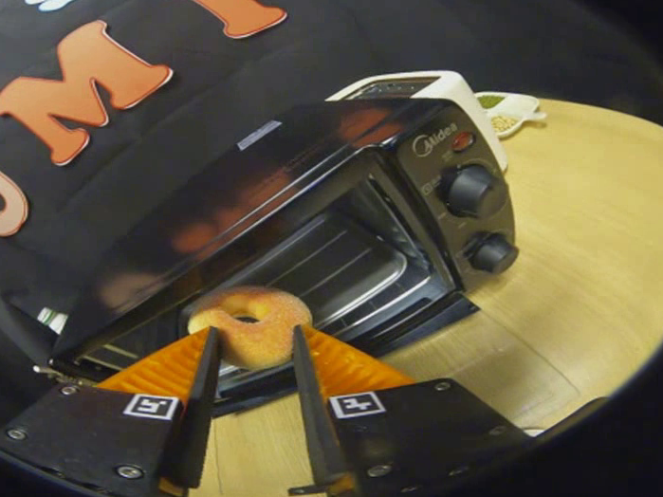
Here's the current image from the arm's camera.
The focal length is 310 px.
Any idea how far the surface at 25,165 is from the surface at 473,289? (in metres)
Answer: 0.957 m
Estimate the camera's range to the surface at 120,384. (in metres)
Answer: 0.079 m
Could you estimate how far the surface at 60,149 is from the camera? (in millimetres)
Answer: 500 mm
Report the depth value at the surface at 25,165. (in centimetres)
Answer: 47.4 cm
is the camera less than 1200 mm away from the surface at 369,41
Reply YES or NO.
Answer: YES
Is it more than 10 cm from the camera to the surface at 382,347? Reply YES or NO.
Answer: YES
